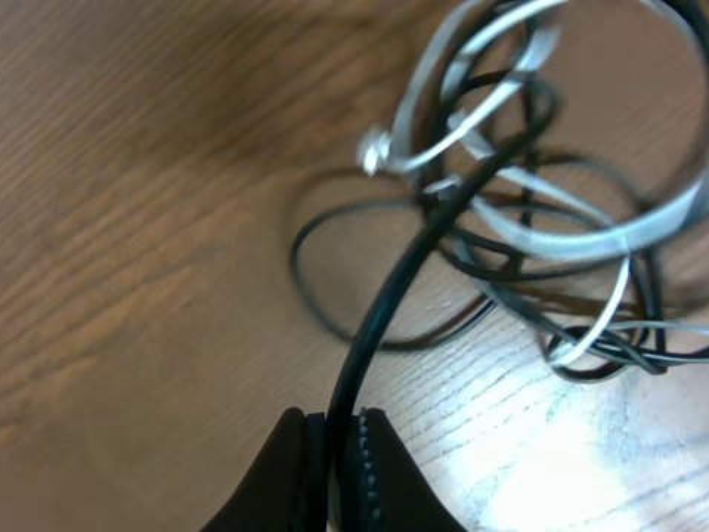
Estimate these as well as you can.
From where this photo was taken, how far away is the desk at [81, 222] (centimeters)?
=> 28.1cm
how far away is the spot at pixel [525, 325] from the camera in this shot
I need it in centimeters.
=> 26.4cm
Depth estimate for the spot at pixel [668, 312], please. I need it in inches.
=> 10.1in
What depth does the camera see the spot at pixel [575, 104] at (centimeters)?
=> 25.3cm
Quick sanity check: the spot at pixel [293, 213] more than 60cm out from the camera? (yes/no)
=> no
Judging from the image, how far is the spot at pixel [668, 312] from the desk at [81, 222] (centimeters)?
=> 33.4cm
